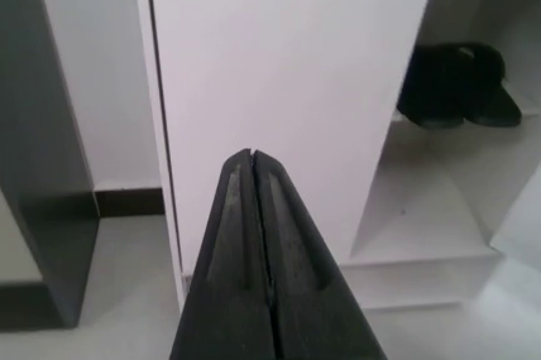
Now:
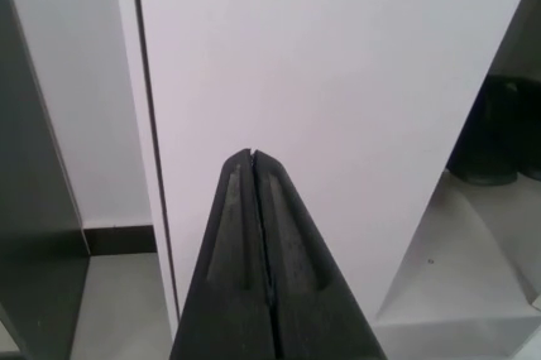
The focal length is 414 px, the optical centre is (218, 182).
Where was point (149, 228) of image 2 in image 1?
[157, 193]
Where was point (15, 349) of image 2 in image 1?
[40, 280]
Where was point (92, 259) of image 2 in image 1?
[102, 221]
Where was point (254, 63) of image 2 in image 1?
[238, 17]
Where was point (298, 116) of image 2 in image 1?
[275, 63]
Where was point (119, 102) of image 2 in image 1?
[128, 74]
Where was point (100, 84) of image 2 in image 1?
[111, 57]
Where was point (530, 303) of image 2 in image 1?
[487, 244]
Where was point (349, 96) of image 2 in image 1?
[315, 45]
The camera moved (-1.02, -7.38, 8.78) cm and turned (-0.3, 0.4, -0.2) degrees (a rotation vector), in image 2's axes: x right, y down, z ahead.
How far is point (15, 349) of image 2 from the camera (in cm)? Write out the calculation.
In image 1: (40, 280)
Lens distortion: small
Corrected for the turn = (40, 280) rotated by (0.3, -0.4, 0.2) degrees = (36, 277)
Shift in y = 277 - 349 = -72 px
Pixels from centre = 277 - 182 = 95 px
Depth = (focal length × move down - pixels from centre × move ahead) / shift = (414 × (-7.38) - 95 × 8.78) / (-72) = (-3055.32 - 834.1) / (-72) = -3889.42 / (-72) = 54.0 cm
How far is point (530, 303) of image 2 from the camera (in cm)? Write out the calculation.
In image 1: (487, 244)
Lens distortion: small
Corrected for the turn = (487, 244) rotated by (0.3, -0.4, 0.2) degrees = (482, 242)
Shift in y = 242 - 303 = -61 px
Pixels from centre = 242 - 182 = 60 px
Depth = (focal length × move down - pixels from centre × move ahead) / shift = (414 × (-7.38) - 60 × 8.78) / (-61) = (-3055.32 - 526.8) / (-61) = -3582.12 / (-61) = 58.7 cm
